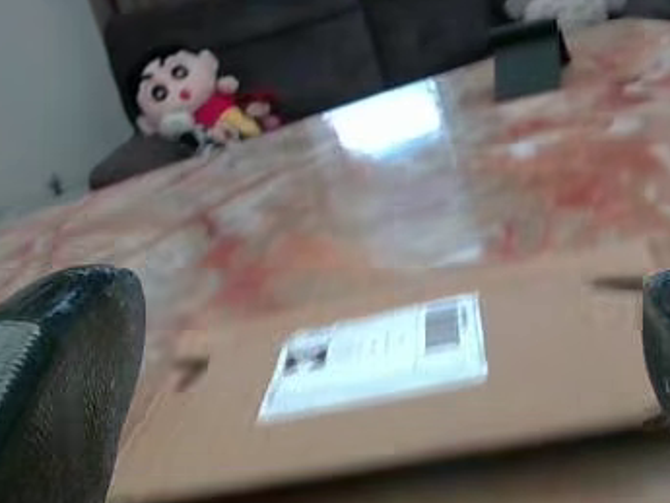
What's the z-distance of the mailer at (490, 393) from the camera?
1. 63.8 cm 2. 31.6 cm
2.
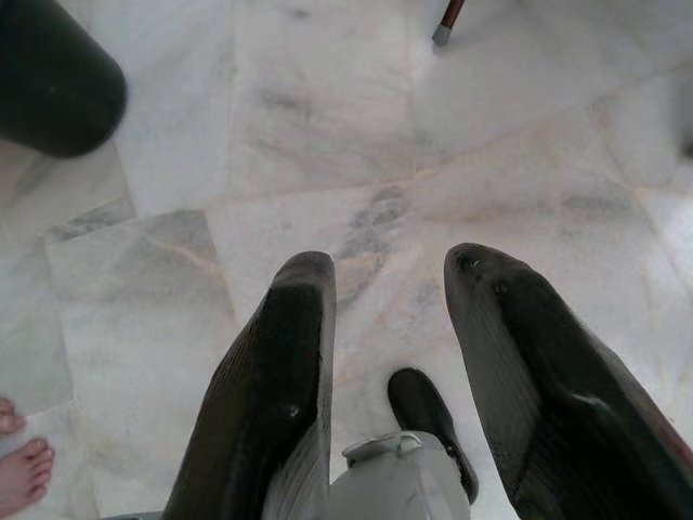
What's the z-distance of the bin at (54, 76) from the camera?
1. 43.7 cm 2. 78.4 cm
2.
